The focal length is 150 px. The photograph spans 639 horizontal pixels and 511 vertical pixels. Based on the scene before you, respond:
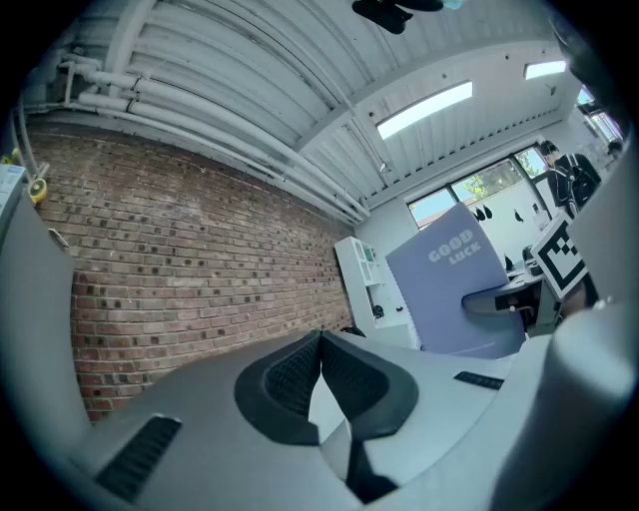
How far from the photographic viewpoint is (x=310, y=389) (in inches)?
3.31

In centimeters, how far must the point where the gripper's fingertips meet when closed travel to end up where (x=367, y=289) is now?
252.4

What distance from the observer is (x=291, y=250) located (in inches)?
56.51

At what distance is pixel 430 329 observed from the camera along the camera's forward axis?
21.4cm

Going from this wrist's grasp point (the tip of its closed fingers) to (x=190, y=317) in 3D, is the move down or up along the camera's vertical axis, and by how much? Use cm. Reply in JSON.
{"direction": "down", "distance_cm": 27.0}

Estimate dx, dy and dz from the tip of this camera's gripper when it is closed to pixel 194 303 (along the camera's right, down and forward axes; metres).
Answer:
(-0.693, 0.204, 0.555)

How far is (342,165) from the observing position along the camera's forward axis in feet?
6.431

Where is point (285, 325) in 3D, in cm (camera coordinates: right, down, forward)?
(-26.1, 52.5, 107.1)

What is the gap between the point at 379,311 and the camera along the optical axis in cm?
211.5

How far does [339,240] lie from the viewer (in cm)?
237.4

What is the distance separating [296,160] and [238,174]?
0.572m

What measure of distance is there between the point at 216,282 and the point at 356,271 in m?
1.462

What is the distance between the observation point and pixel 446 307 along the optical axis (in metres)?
0.200

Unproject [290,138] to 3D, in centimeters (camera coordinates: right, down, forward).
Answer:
(-32.9, -133.3, 141.3)

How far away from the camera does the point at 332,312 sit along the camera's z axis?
1.572 meters

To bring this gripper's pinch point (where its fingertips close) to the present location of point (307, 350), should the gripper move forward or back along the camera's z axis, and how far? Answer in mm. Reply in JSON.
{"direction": "back", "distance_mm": 24}

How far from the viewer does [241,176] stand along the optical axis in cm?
124.3

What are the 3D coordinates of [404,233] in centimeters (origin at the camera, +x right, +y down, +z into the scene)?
(153.8, -43.2, 248.3)

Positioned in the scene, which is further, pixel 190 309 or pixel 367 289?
pixel 367 289

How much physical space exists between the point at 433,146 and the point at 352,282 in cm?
256.7

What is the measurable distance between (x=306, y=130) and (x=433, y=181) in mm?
2450

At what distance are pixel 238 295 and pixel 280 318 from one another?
359mm

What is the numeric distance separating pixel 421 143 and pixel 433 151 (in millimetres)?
417

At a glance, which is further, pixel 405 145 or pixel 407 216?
pixel 407 216

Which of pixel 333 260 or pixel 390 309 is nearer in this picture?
pixel 333 260

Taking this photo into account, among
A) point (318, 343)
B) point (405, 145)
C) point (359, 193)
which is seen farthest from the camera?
point (359, 193)

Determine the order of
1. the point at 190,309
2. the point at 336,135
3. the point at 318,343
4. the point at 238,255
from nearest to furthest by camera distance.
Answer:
the point at 318,343 → the point at 190,309 → the point at 238,255 → the point at 336,135
